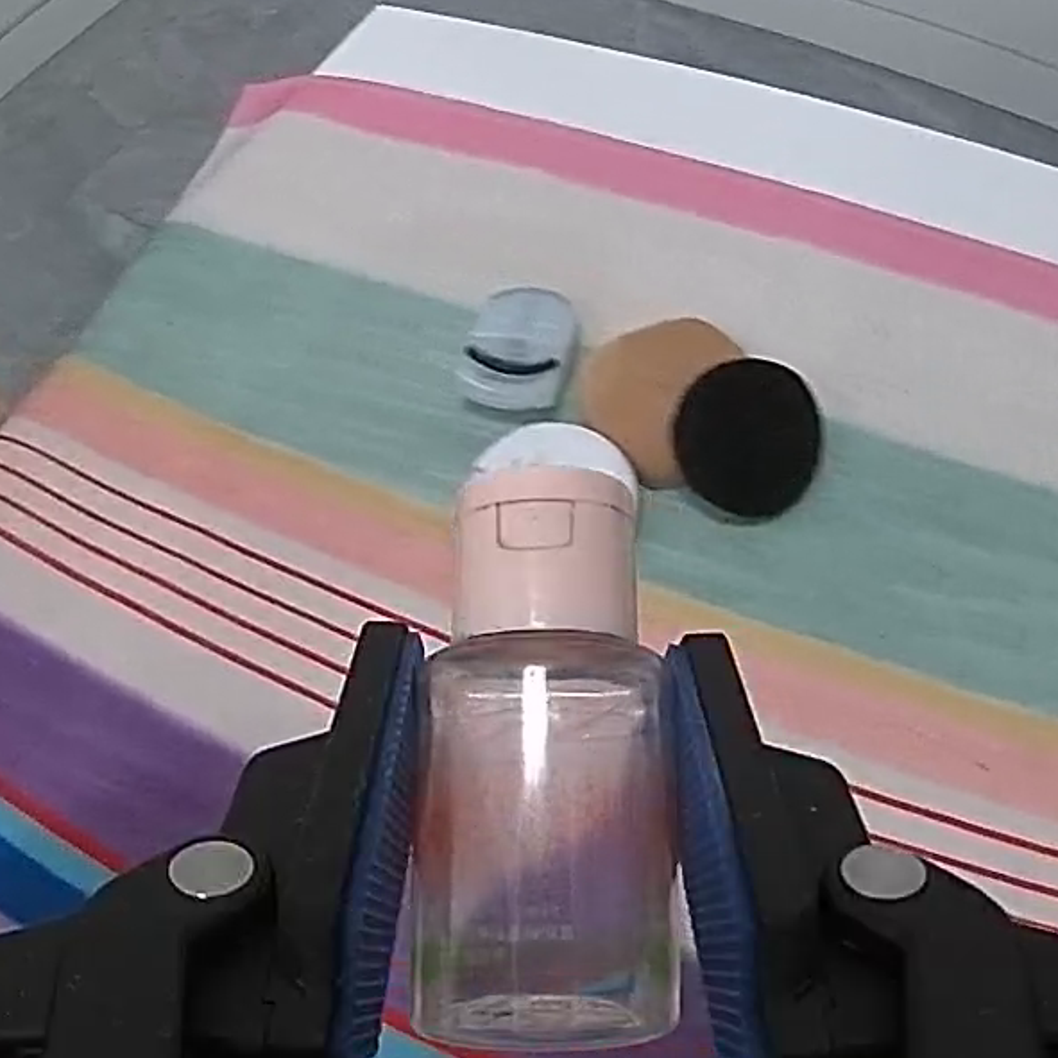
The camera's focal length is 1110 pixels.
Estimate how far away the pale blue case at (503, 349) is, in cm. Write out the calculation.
Actual size ≈ 4.3 cm
Edge pixels: (462, 343), (577, 362)
Size in pixels = sqrt((577 - 462)^2 + (362 - 343)^2) = 117 px
Depth = focal length * actual size / size in pixels = 1110 * 4.3 / 117 = 40.8 cm
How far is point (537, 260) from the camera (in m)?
0.451
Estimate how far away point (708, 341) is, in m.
0.398
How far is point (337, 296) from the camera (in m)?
0.446
